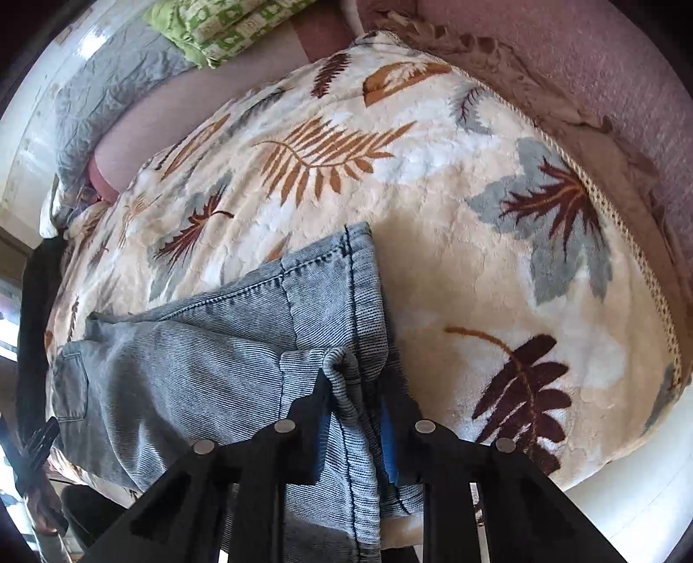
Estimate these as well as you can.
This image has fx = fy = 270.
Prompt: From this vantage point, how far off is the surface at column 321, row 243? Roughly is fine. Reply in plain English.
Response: The surface at column 321, row 243 is at a depth of 16 cm.

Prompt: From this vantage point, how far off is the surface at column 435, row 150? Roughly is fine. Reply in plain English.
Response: The surface at column 435, row 150 is at a depth of 19 cm.

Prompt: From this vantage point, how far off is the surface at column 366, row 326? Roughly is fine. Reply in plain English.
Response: The surface at column 366, row 326 is at a depth of 13 cm.

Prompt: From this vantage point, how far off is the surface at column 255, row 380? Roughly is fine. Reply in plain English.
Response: The surface at column 255, row 380 is at a depth of 15 cm.

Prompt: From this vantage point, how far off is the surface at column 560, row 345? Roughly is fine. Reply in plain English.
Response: The surface at column 560, row 345 is at a depth of 11 cm.

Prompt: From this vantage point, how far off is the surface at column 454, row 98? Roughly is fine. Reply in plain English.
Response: The surface at column 454, row 98 is at a depth of 20 cm.

